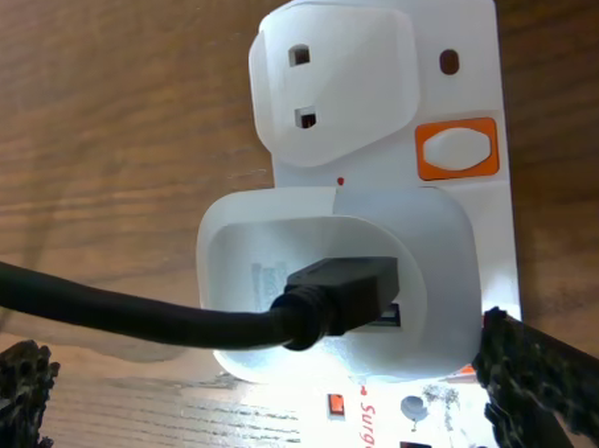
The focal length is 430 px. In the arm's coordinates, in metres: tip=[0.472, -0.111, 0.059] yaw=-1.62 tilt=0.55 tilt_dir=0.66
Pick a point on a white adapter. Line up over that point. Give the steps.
White adapter: at (376, 69)
Going straight down, the gripper lands at: (257, 352)
Error right in the image ~ 0.025 m
Error up in the image ~ 0.071 m
Image right, in the arm's axes = (cos(yaw), sin(yaw)) = (cos(-1.62), sin(-1.62)) = (-0.049, -0.999)
Image up, in the arm's axes = (-sin(yaw), cos(yaw)) = (0.999, -0.049)
Move = error right * image right + error up * image up = 0.025 * (-0.049, -0.999) + 0.071 * (0.999, -0.049) = (0.070, -0.028) m
Target = tip + move = (0.472, -0.111) + (0.070, -0.028) = (0.542, -0.139) m
Length of the move = sqrt(0.070**2 + (-0.028)**2) = 0.075 m
Lined up to begin with (within 0.02 m)? 0.075 >= 0.02, so no
